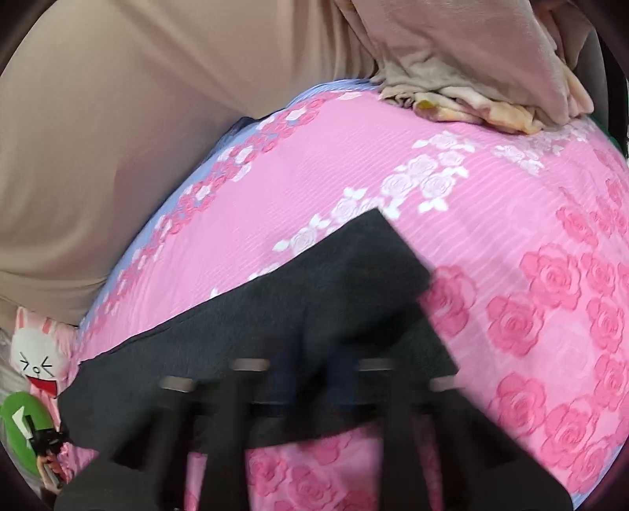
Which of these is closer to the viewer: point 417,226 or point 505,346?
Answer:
Point 505,346
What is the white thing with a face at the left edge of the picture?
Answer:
A cartoon character with whiskers, like a cat or rabbit
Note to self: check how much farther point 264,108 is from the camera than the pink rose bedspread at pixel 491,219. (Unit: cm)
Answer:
27.8cm
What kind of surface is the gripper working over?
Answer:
A bed with a floral cover
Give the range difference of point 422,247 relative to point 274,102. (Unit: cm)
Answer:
-25.7cm
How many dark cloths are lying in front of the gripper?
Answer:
There is one dark cloth.
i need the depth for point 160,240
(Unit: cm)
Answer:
36.7cm
